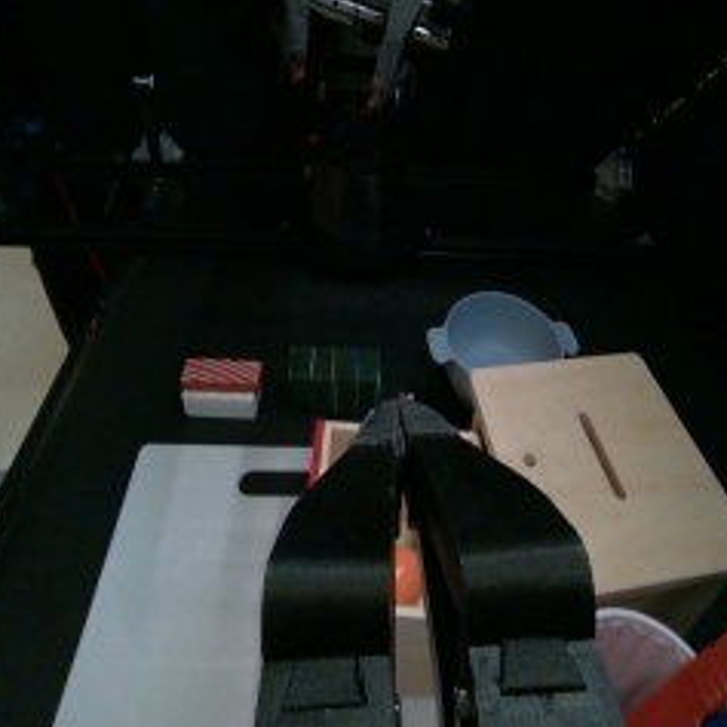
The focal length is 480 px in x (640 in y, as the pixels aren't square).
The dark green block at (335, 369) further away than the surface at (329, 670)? yep
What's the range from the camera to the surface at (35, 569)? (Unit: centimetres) Looks like 38.5 cm.
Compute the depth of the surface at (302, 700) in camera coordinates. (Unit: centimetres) Around 6.7 cm.
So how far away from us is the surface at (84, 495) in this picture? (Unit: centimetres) I'd estimate 43.0 cm.
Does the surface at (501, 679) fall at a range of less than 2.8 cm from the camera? nope
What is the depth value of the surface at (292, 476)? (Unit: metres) That's 0.451 m.
